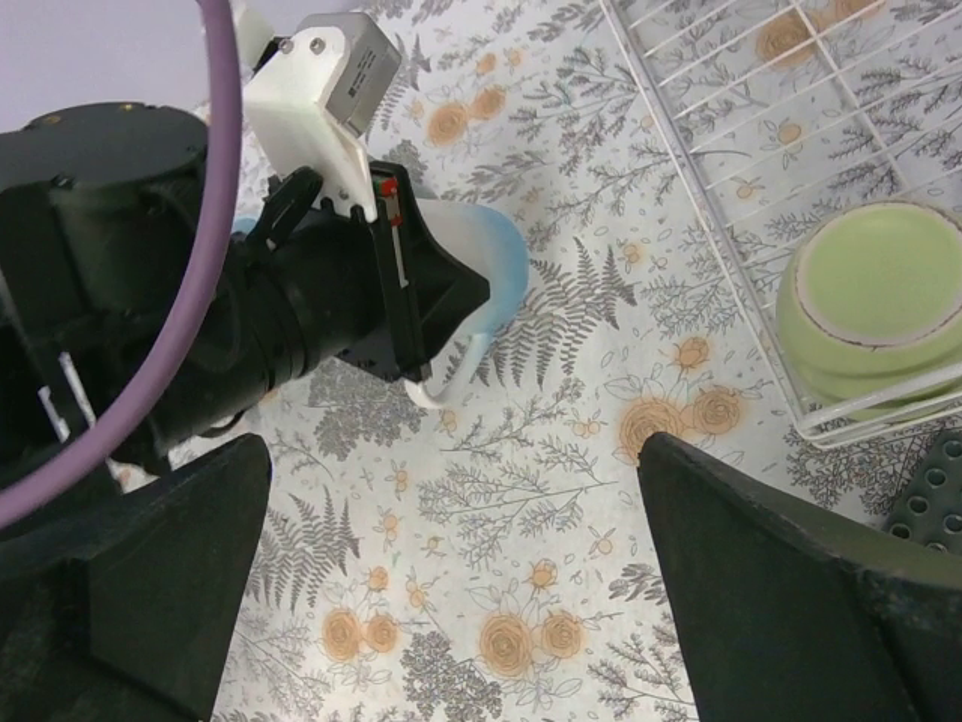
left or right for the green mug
Should be right.
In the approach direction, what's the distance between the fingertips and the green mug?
About 7.8 cm.
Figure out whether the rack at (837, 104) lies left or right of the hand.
Going by the photo, right.
